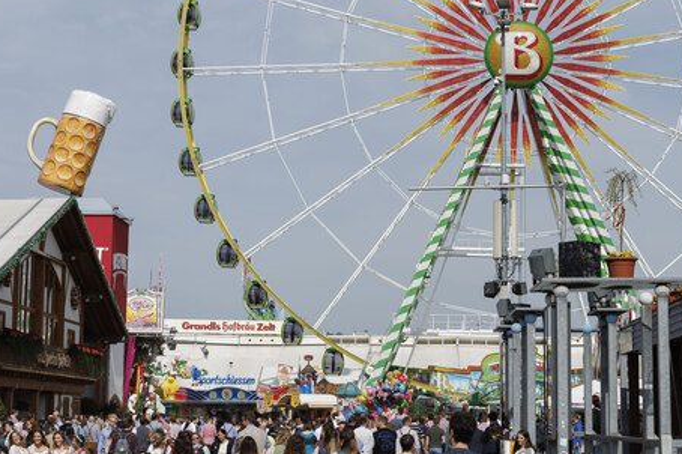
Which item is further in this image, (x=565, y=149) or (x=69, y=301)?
(x=69, y=301)

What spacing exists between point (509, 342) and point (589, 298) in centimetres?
833

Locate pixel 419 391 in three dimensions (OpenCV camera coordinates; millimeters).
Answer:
(2853, 5920, 56226)

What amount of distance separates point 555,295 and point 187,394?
125 ft

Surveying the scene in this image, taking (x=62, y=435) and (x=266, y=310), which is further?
(x=266, y=310)

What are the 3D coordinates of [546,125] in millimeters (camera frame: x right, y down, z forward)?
(4588, -2265, 34507)

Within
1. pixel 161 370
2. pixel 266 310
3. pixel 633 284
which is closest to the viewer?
pixel 633 284

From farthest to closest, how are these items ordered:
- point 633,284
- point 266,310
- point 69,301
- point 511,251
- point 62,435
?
point 69,301 → point 266,310 → point 511,251 → point 62,435 → point 633,284

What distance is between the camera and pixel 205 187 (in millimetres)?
36046

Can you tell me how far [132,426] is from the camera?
94.9ft

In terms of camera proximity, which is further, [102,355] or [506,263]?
[102,355]

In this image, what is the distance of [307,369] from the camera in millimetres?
54651

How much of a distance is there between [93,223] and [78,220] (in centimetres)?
1925

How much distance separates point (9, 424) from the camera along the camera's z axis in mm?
28401

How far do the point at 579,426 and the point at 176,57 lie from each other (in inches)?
624

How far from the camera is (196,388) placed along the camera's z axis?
57057 millimetres

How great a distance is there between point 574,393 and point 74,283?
16001mm

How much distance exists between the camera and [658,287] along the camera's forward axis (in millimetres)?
18125

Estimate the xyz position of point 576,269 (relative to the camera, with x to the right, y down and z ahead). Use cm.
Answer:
(283, 52, 1861)

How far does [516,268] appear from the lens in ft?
98.8

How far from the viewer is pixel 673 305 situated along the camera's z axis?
76.3 feet

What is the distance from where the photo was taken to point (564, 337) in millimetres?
18092

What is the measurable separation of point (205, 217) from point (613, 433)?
1663 centimetres
